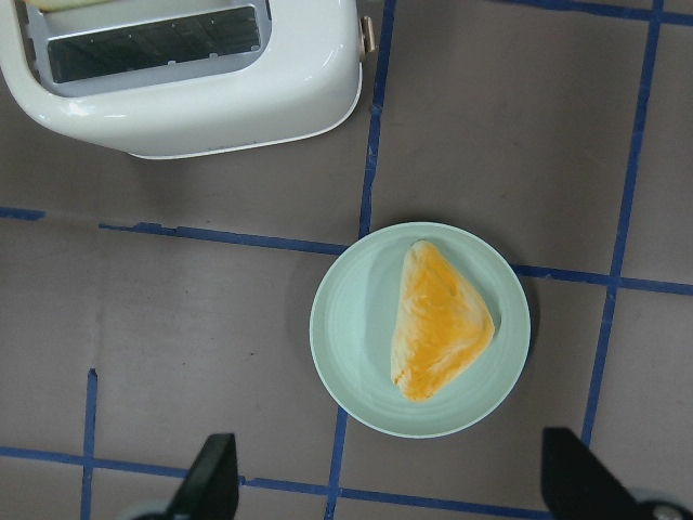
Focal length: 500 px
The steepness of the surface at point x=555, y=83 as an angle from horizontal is 0°.
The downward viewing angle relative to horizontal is 83°.
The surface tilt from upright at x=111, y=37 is 11°.
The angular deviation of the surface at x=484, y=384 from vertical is 77°.
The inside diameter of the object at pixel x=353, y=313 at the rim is 0.190 meters.
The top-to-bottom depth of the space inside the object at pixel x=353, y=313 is 0.014 meters.
